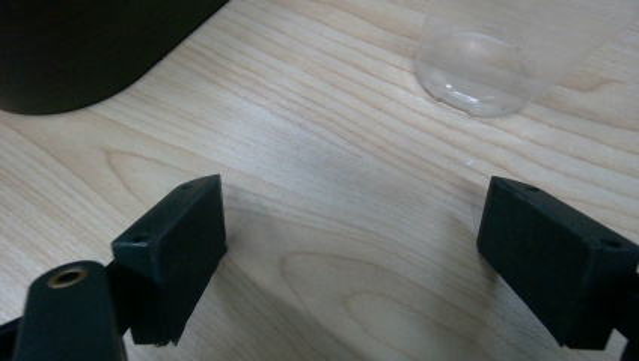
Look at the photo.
I'd like to know which is nearer the camera: pixel (525, 336) or pixel (143, 24). -> pixel (525, 336)
is pixel (379, 283) more distant from the lens than pixel (594, 145) -> No
Guess how far pixel (116, 224) is from the lens. Measure in centimetres. Just the number. -> 10.4
What's the camera's distance to pixel (440, 337)? Measure in centimetres. Just the number. -> 8.9
Report the depth value at pixel (570, 164). Measure in centimetres. Just the number. -> 11.4
